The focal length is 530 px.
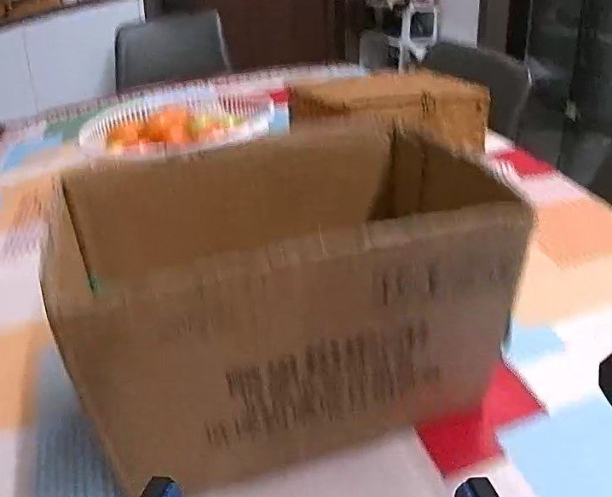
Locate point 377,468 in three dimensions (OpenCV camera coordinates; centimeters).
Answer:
(4.2, 12.9, 28.8)

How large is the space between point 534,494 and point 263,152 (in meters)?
0.271

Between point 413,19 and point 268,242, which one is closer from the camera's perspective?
point 268,242

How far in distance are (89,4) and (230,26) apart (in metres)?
0.815

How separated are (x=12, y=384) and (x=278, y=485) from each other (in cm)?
23.3

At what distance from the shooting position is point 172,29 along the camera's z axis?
65.62 inches

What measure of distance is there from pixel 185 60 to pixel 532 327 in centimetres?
157.2

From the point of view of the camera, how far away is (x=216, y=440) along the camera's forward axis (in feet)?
0.806

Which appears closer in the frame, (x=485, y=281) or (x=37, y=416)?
(x=485, y=281)

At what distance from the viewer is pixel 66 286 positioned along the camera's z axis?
235mm

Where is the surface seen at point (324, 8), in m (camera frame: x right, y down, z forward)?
(0.084, -1.225, 2.466)

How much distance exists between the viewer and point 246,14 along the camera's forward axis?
2368 mm

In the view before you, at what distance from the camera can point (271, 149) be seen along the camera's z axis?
1.109 feet

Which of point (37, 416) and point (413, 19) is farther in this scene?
point (413, 19)

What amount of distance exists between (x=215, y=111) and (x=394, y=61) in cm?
172.6

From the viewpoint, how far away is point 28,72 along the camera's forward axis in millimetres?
1720

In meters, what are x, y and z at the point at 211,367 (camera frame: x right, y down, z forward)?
(-0.041, 0.051, 0.221)

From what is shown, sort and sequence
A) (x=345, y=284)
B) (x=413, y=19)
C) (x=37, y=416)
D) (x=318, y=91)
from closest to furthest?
(x=345, y=284)
(x=37, y=416)
(x=318, y=91)
(x=413, y=19)

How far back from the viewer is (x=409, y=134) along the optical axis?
35.0cm

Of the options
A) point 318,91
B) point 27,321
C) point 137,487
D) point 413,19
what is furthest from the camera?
point 413,19

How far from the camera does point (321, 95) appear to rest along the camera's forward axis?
0.647 metres

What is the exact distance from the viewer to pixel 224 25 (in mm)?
2359

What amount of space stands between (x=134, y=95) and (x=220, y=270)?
3.639 ft
